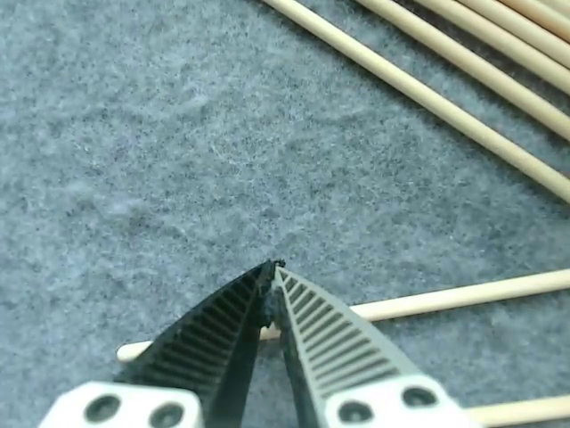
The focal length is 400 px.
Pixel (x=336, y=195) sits 13 cm from the camera.
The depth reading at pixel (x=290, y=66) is 14 cm.
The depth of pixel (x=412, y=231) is 13 cm.
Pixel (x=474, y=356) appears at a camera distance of 12 cm.
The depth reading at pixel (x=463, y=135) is 13 cm.
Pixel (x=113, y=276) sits 14 cm from the camera.
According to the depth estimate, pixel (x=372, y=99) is 14 cm from the camera.
